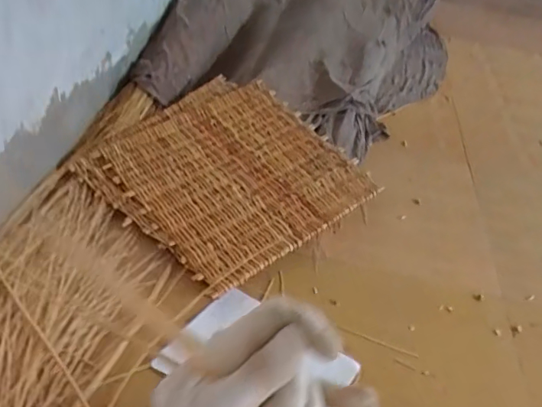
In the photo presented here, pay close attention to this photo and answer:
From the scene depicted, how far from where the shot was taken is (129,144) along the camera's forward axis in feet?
4.44

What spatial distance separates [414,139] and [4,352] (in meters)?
1.37

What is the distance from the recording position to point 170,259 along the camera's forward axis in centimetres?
115.2

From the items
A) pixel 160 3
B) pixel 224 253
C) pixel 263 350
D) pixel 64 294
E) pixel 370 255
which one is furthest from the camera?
pixel 160 3

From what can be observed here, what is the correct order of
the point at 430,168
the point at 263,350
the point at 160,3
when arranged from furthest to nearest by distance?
1. the point at 160,3
2. the point at 430,168
3. the point at 263,350

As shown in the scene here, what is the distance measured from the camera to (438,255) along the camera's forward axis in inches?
51.69

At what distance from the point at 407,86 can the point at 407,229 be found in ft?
2.62

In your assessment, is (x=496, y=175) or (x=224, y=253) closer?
(x=224, y=253)

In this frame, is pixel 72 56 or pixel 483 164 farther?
pixel 483 164

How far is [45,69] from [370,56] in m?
1.21

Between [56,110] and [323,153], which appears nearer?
[56,110]

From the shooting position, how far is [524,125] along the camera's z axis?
182.0 centimetres

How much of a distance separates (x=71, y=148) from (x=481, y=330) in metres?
1.15

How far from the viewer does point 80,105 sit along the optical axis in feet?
4.14

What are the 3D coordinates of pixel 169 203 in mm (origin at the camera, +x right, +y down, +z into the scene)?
(-260, -1, 1254)

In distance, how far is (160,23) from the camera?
5.729 ft

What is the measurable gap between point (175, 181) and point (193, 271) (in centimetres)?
28.6

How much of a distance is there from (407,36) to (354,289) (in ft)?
4.85

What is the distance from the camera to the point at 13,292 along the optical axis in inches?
38.58

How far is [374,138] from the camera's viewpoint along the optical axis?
1.68 meters

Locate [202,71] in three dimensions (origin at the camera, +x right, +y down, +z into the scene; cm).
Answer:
(-25.2, -48.8, 182.3)

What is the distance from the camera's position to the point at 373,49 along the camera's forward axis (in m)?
1.93

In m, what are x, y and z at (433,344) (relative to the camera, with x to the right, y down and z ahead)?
(0.360, 0.313, 1.105)
